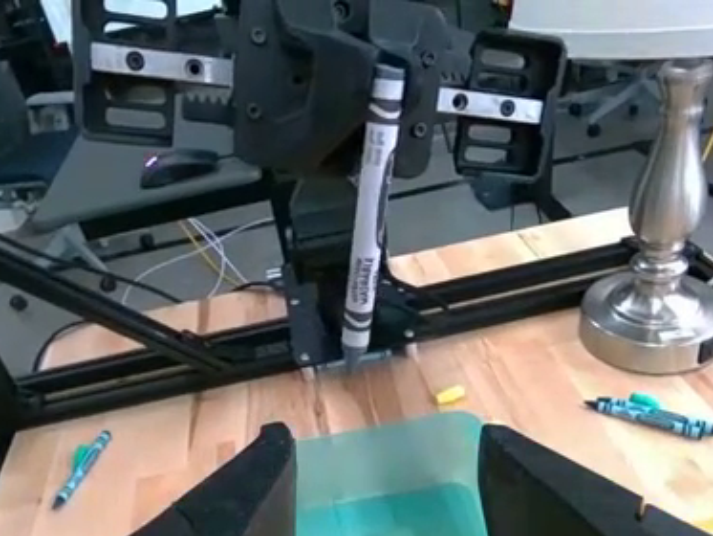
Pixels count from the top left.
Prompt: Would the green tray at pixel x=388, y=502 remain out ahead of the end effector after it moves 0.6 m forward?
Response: Nope.

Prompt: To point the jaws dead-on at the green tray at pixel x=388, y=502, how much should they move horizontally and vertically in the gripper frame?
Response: 0.028 m right / 0.231 m down.

